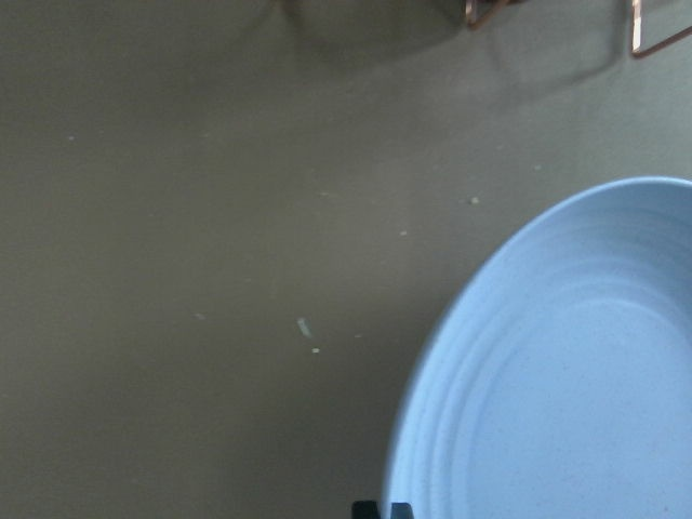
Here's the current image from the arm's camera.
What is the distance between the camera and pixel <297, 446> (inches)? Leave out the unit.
9.2

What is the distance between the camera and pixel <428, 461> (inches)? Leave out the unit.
6.6

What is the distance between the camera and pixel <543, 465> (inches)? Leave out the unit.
7.2

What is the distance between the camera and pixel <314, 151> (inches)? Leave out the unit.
9.3

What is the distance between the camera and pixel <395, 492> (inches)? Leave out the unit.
6.3

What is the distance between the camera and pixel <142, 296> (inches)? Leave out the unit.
8.6

